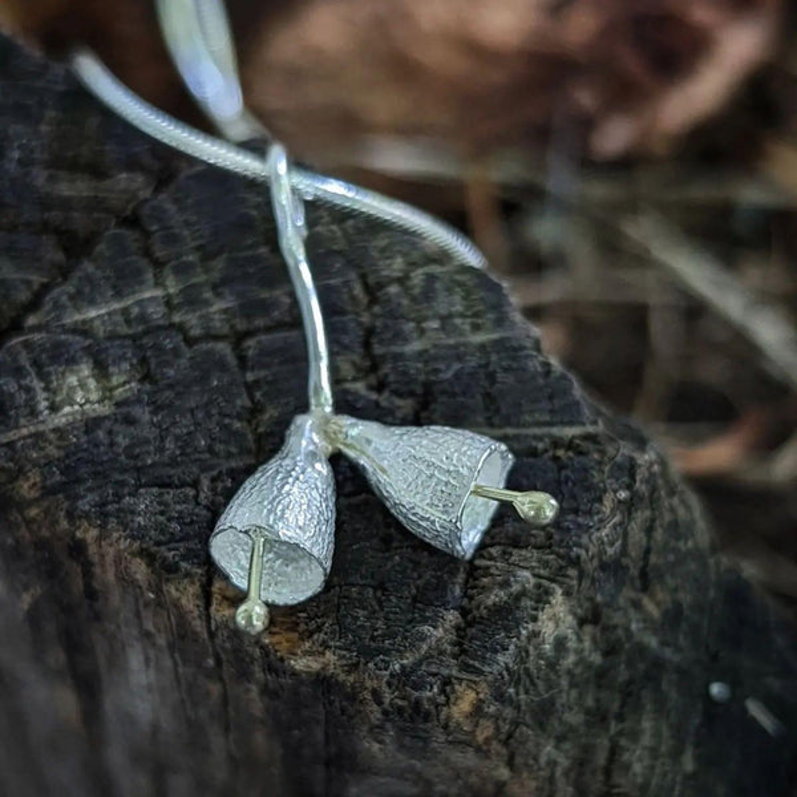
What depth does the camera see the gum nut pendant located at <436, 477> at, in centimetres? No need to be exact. 11
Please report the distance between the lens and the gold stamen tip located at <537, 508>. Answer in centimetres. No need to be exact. 11
